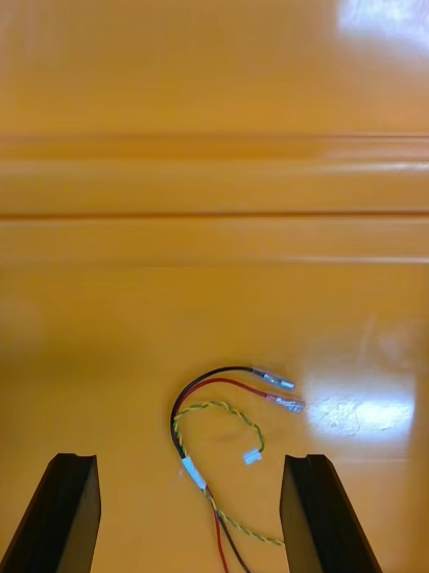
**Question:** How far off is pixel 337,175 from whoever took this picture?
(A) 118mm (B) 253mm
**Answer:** A

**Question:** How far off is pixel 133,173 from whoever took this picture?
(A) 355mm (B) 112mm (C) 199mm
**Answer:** B

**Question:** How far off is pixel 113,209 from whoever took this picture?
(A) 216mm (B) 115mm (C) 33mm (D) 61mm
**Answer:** B

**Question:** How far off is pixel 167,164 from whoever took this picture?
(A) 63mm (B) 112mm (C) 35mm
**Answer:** B

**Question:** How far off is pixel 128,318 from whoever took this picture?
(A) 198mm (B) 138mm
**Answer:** A

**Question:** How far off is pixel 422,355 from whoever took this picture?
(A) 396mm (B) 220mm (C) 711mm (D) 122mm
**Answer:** B

